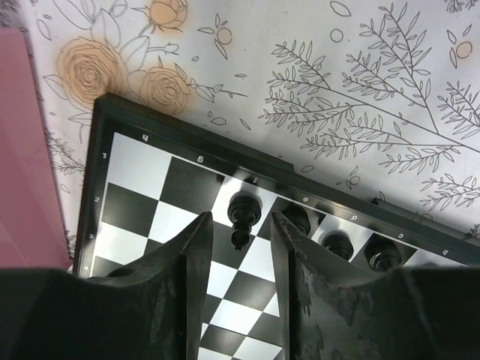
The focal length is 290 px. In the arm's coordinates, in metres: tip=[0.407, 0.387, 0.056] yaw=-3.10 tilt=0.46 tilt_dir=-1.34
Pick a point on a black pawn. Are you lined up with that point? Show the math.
Black pawn: at (244, 210)
Spot straight below the gripper: (240, 215)
Error right in the image ≈ 0.001 m
Error up in the image ≈ -0.002 m
Image right, in the arm's axes = (cos(yaw), sin(yaw)) = (cos(-3.10), sin(-3.10)) = (-0.999, -0.042)
Image up, in the arm's axes = (-sin(yaw), cos(yaw)) = (0.042, -0.999)
Move = error right * image right + error up * image up = 0.001 * (-0.999, -0.042) + (-0.002) * (0.042, -0.999) = (-0.001, 0.002) m
Target = tip + move = (0.407, 0.387) + (-0.001, 0.002) = (0.406, 0.389) m
Distance to move = sqrt((-0.001)^2 + 0.002^2) = 0.002 m
Lined up (within 0.02 m)? 0.002 < 0.02, so yes
